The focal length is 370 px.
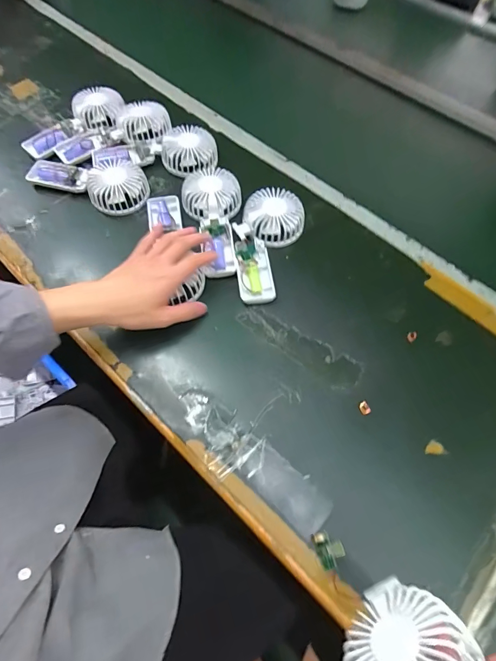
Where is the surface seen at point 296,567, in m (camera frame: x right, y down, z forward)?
(0.047, 0.231, 0.358)

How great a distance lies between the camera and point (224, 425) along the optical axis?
41.5 centimetres

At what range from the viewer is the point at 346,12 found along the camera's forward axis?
926mm

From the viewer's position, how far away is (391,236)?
0.557 meters

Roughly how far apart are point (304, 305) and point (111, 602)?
1.342ft

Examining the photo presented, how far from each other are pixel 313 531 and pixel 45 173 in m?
0.606

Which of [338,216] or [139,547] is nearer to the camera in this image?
[139,547]

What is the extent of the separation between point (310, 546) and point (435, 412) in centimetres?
20.4

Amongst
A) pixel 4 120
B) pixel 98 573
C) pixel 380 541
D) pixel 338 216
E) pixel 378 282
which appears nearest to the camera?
pixel 380 541

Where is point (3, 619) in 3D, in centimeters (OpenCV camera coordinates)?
(-22.3, 26.3, 33.5)

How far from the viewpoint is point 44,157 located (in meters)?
0.567

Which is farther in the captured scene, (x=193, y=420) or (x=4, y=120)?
(x=4, y=120)

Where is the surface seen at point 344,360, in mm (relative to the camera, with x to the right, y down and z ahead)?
(118, 37, 450)

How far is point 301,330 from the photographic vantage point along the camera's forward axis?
469 millimetres

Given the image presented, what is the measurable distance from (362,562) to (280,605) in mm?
249

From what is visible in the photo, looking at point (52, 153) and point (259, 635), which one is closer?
point (259, 635)

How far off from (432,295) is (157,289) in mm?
363

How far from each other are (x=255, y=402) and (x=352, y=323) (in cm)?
16.7

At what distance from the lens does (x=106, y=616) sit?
39.1 cm

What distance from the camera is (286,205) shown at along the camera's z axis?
520mm

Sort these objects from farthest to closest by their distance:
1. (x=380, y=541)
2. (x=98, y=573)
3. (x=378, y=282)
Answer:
(x=378, y=282), (x=98, y=573), (x=380, y=541)

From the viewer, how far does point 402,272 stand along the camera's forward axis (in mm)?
509

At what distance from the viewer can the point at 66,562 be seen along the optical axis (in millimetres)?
411
